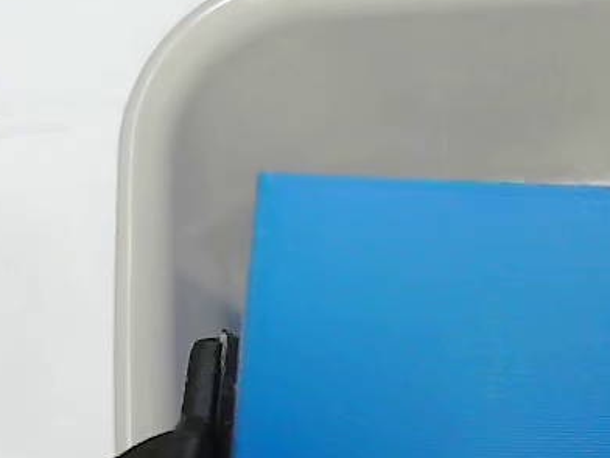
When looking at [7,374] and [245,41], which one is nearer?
[245,41]

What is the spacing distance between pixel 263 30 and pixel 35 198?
0.518 feet

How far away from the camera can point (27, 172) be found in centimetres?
38.3

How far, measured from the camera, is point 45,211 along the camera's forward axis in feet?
1.235

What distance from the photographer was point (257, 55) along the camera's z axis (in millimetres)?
260

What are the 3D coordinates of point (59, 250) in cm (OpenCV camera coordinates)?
(-8.7, 0.8, 37.1)

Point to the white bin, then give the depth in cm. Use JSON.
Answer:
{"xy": [145, 206], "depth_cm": 23.8}

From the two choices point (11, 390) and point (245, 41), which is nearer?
point (245, 41)

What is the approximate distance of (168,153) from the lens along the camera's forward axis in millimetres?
243

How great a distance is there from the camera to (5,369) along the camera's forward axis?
35.7 centimetres

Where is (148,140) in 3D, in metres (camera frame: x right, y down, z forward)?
(-0.035, -0.020, 0.241)

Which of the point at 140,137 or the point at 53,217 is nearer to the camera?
the point at 140,137

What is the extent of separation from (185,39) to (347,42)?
43 mm

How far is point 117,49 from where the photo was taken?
397 mm

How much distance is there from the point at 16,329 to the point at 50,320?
0.013 m

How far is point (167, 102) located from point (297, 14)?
0.124 ft

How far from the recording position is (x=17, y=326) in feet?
1.187

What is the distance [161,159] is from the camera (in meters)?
0.241

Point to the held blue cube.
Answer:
(481,368)
